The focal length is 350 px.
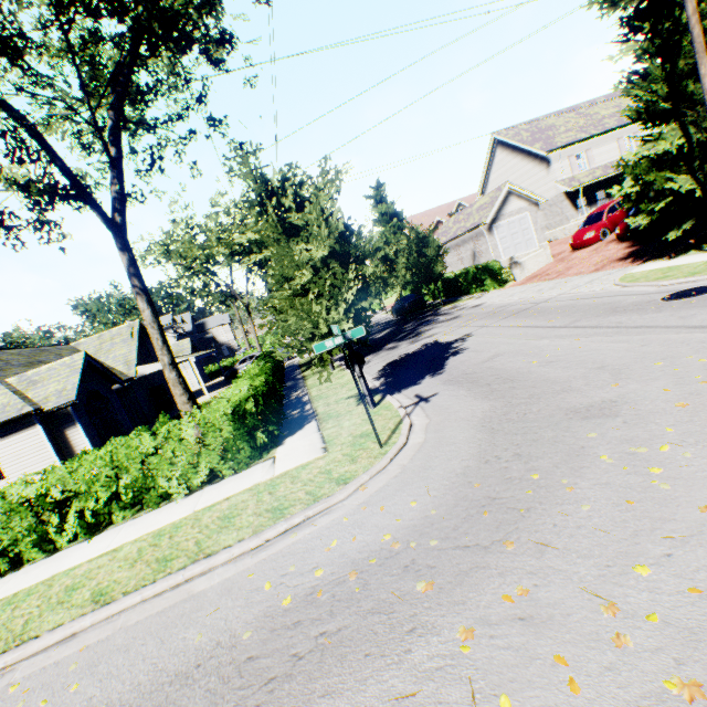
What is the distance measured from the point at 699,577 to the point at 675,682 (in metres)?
0.87

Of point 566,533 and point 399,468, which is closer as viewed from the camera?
point 566,533

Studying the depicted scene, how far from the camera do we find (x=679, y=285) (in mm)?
9875

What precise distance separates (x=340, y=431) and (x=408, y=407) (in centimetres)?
173

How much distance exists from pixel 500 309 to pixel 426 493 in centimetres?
1349

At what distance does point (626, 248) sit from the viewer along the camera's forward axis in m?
17.6

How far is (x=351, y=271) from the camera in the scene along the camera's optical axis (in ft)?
24.7

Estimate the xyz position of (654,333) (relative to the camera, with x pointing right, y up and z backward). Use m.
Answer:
(6.23, 0.42, -7.32)

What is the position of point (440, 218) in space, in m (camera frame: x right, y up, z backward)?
(13.50, 21.07, -55.03)

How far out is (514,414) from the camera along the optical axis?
6176 mm

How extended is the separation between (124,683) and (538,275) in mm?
24404

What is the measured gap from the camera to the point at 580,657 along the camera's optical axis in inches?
96.3

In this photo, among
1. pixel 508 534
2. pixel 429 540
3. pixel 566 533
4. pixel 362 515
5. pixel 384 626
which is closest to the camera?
pixel 384 626

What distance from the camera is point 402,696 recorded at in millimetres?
2619

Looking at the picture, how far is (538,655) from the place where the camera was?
2551mm

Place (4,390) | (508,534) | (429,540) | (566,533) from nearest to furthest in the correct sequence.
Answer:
(566,533) → (508,534) → (429,540) → (4,390)

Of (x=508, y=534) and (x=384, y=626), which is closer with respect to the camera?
(x=384, y=626)

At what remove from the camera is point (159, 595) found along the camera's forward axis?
5008 mm

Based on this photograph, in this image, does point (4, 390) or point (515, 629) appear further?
point (4, 390)

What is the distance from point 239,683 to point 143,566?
11.4 ft

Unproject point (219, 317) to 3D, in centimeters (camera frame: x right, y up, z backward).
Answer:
(-2738, 733, -7212)

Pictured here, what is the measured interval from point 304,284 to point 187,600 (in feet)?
21.1

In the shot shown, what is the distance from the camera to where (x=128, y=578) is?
18.2 ft
